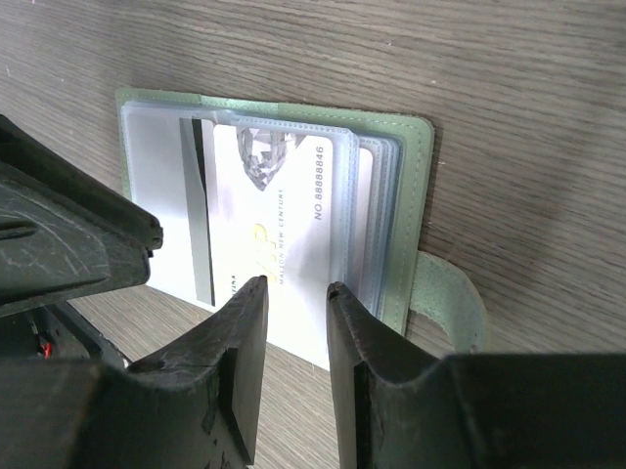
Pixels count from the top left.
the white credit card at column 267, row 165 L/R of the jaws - left
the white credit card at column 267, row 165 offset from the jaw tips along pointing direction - 3.8 centimeters
